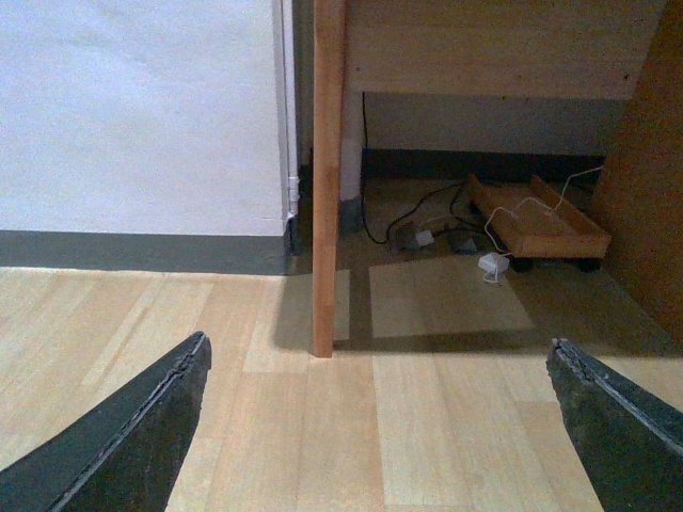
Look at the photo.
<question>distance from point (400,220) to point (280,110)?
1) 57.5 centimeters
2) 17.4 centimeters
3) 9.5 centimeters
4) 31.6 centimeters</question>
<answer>1</answer>
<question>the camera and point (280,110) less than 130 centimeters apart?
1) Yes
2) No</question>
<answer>1</answer>
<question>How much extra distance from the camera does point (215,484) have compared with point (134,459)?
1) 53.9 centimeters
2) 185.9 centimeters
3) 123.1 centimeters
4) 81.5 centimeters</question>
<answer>1</answer>
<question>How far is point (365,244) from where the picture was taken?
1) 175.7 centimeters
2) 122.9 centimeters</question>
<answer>2</answer>
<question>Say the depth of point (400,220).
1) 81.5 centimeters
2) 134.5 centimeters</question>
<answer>2</answer>
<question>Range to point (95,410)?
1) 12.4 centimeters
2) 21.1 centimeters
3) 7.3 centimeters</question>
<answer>3</answer>
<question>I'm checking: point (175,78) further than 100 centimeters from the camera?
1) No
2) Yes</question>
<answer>1</answer>
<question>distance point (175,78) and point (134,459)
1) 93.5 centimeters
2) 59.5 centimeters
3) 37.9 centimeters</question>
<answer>1</answer>
